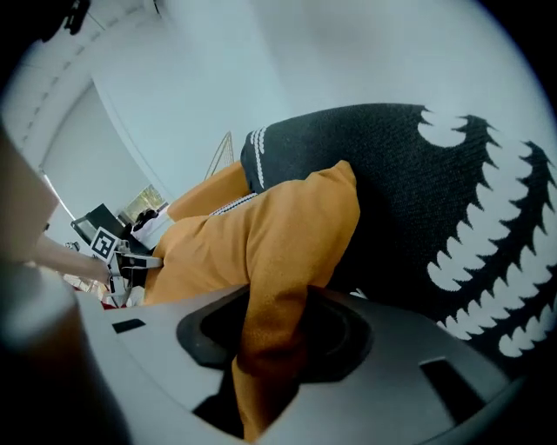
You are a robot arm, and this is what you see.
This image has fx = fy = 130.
The z-distance from the camera to the point at [205, 200] is 69.6 cm.
The z-distance from the camera to the point at [204, 136] is 108.8 cm.
The z-distance from the camera to the point at [209, 149] is 116.1 cm.
The z-distance from the camera to the point at [395, 165] is 11.6 cm.
The z-distance from the camera to the point at [184, 138] is 105.6 cm.
